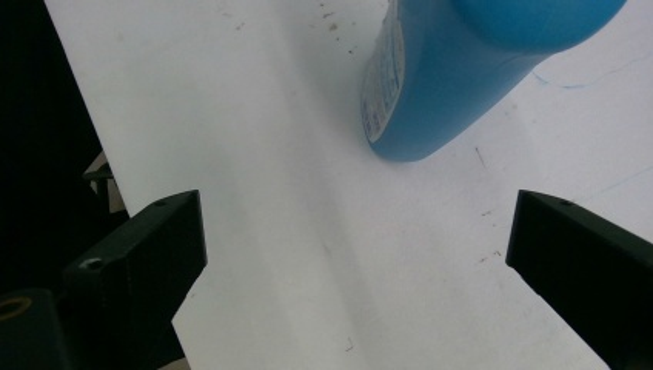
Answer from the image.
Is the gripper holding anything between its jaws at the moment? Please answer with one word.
No
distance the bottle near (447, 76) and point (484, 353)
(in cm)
Roughly 19.4 centimeters
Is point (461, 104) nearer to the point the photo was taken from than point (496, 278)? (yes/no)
Yes
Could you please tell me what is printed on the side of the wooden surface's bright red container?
The container is actually blue, and it stands on a white surface, with a pale label whose print is too unclear to read.
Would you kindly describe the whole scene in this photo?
A blue plastic bottle with a pale label stands on a white surface marked with small dark scuffs and faint blue lines. Two black gripper jaws reach in from the left and right sides, with open space between them. The area beyond the surface's left edge is very dark.
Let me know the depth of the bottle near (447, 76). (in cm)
Roughly 10.9 centimeters
